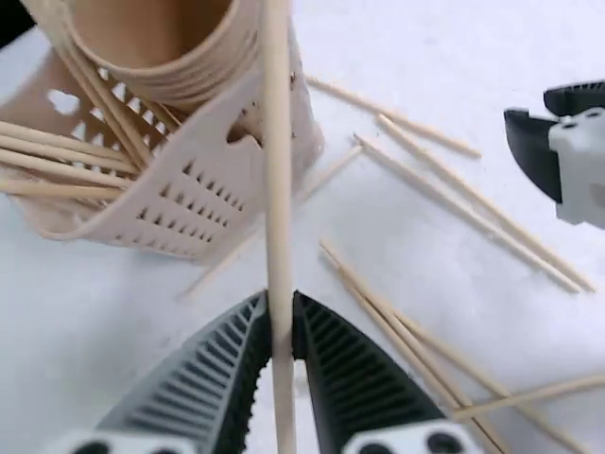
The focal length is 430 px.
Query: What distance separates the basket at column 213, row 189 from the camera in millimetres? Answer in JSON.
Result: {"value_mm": 242}
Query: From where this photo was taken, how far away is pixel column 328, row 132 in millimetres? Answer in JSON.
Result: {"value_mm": 317}
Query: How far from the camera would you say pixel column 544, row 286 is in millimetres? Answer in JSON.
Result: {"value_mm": 287}
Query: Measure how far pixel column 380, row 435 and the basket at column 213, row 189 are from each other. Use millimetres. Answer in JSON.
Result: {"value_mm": 190}
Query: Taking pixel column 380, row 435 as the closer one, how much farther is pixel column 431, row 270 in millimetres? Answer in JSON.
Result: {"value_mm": 225}
